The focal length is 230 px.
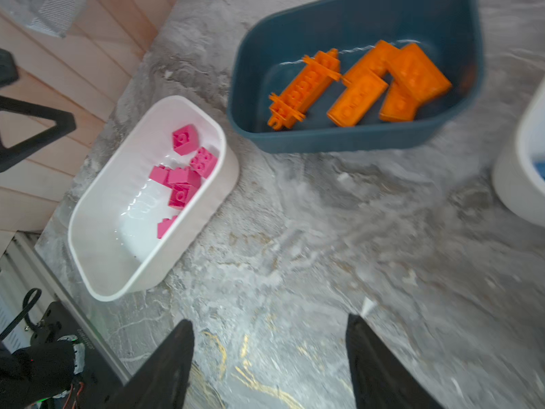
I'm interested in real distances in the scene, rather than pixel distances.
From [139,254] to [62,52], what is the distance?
16.03 inches

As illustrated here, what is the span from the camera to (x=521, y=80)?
0.237 m

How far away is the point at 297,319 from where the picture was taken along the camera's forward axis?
24.9cm

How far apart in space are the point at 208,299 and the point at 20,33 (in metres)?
0.525

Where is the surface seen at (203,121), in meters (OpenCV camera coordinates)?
(-0.096, -0.107, 0.309)

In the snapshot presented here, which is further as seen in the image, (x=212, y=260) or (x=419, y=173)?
(x=212, y=260)

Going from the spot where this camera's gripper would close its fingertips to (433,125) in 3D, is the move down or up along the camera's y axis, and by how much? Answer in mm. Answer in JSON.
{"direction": "up", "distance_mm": 111}

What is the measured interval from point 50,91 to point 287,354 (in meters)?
0.599

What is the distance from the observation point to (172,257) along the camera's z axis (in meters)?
0.289

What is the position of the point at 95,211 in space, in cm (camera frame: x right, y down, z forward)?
(-26.3, 0.9, 33.1)

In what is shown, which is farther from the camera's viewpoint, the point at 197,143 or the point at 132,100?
the point at 132,100

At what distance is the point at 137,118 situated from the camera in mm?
426

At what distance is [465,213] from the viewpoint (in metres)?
0.225

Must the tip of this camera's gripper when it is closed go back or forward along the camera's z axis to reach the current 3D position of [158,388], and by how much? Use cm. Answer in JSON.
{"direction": "back", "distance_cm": 3.2}

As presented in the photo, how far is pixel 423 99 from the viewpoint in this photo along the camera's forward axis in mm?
236

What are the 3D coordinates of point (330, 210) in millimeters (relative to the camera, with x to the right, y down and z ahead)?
(67, 7, 267)

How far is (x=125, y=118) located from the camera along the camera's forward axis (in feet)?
1.444

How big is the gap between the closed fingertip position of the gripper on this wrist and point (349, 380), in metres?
0.183

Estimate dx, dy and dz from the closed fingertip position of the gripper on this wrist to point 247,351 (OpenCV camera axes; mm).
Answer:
(-24, 105, 162)

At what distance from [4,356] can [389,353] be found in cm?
36.3

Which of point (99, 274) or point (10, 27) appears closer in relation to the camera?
point (99, 274)

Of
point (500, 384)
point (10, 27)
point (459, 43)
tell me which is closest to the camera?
point (500, 384)

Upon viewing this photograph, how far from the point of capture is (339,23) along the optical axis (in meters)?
0.280

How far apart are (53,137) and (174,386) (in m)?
0.245

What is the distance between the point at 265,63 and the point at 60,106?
437mm

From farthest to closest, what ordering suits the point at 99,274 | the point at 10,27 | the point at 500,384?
the point at 10,27 > the point at 99,274 > the point at 500,384

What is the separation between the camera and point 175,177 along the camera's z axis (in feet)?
1.017
